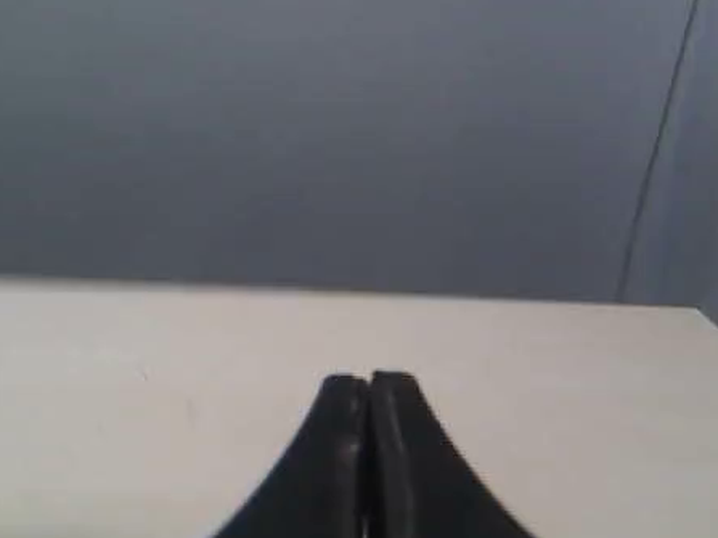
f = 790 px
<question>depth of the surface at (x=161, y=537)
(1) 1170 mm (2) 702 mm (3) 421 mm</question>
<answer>3</answer>
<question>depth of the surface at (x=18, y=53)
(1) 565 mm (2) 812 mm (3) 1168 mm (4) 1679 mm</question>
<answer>2</answer>
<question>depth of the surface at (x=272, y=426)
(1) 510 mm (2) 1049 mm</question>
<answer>1</answer>
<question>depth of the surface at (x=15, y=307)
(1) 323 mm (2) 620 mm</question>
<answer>2</answer>
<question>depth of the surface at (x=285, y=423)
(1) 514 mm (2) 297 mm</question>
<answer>1</answer>
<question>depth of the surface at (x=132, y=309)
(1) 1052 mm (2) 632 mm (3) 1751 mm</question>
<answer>2</answer>
